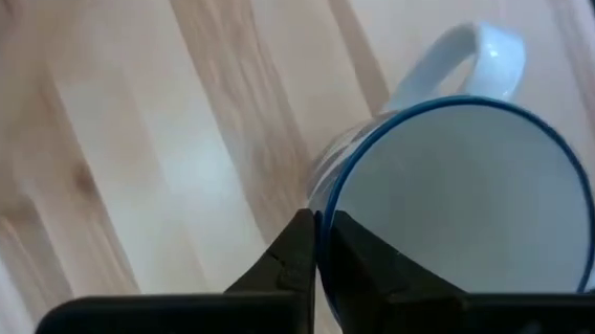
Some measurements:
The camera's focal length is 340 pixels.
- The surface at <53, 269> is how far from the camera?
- 20.6 cm
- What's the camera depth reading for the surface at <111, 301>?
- 3.5 cm
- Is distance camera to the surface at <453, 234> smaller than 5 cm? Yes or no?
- no
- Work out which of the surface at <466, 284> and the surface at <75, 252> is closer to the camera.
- the surface at <466, 284>
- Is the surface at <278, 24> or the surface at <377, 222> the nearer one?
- the surface at <377, 222>
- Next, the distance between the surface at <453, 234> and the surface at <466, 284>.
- 1.8 cm
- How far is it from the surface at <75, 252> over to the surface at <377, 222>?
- 19.1 cm
